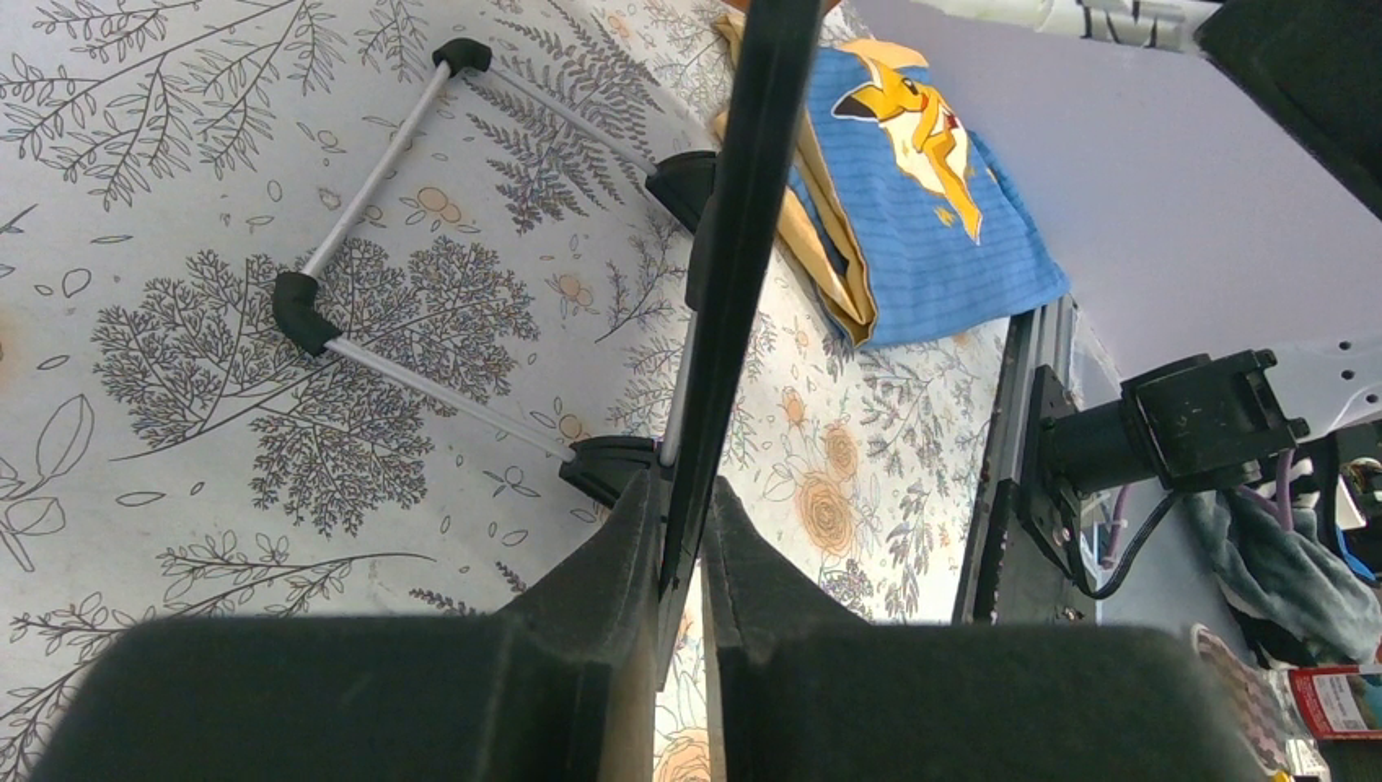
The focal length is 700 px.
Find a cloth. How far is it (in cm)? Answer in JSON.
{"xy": [1288, 579], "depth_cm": 72.3}
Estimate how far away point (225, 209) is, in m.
0.202
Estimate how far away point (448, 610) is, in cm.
20.4
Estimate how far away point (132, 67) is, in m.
0.198
